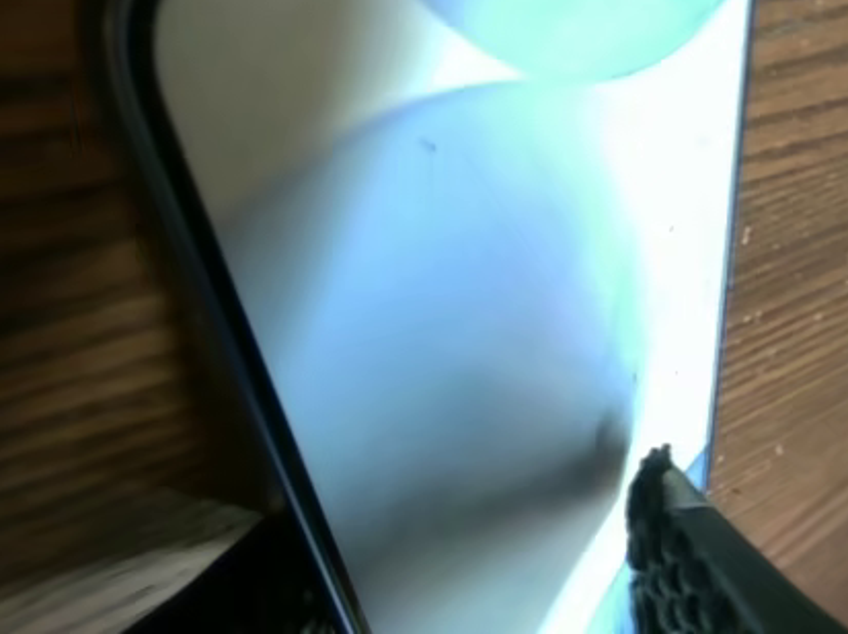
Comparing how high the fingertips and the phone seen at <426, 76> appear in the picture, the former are lower.
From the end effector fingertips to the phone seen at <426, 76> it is 6 cm.
